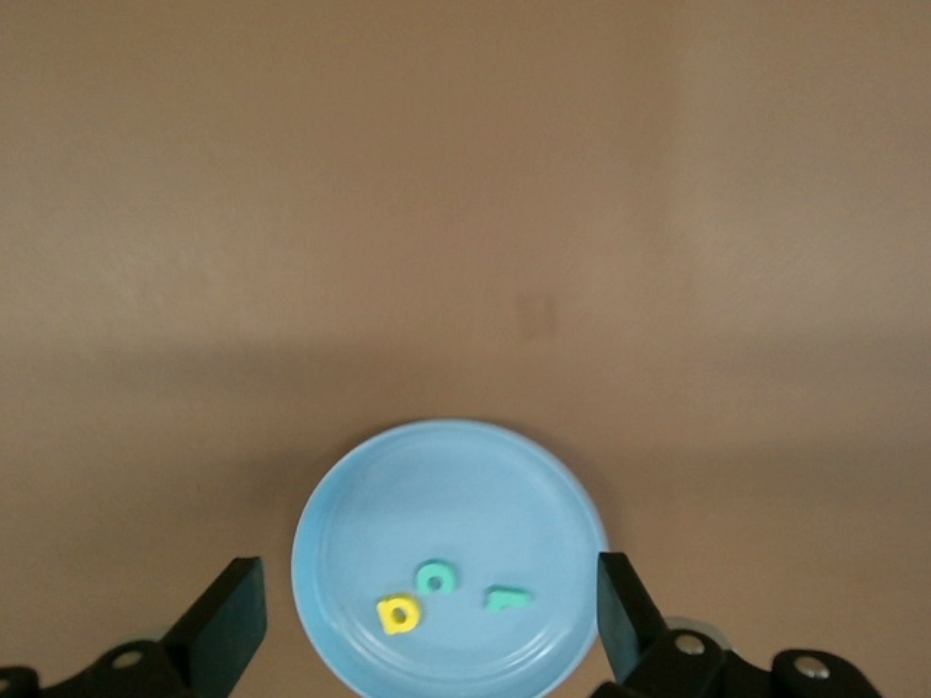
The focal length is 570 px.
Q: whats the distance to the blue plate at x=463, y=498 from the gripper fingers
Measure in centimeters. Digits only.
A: 20.3
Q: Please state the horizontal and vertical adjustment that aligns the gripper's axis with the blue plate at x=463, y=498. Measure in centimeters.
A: 0.6 right, 4.8 down
